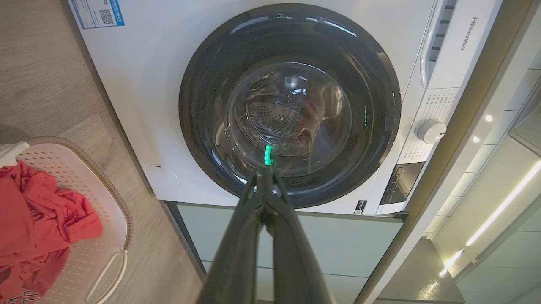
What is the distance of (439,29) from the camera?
1.159ft

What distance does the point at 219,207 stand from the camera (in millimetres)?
724

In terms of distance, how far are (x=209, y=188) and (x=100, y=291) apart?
13.34 inches

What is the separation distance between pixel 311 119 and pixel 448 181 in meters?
0.437

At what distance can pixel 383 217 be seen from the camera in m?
0.692

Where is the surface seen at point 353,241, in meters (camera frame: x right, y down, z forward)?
(0.319, 0.361, 0.776)

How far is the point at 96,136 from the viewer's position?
52.2 centimetres

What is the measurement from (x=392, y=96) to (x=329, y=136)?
6.44 inches

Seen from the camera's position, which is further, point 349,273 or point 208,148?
point 349,273

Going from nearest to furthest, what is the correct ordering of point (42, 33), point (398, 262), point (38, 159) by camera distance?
1. point (38, 159)
2. point (42, 33)
3. point (398, 262)

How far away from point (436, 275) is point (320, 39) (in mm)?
1816

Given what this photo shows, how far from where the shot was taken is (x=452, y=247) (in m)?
1.370

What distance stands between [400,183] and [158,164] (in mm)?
716

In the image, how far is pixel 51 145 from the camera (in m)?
0.302

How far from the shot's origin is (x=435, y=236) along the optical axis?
5.031 ft

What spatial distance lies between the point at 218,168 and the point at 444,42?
553 millimetres

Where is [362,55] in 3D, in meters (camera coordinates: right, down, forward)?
(0.165, -0.161, 0.365)

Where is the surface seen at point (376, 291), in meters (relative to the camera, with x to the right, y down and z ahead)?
(0.535, 0.732, 1.006)

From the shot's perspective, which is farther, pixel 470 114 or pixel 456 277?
pixel 456 277

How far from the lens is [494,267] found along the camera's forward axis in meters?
1.136

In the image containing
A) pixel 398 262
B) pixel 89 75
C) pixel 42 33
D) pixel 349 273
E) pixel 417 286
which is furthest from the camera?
pixel 417 286

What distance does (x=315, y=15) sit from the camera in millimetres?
336

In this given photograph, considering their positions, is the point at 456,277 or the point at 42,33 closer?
the point at 42,33
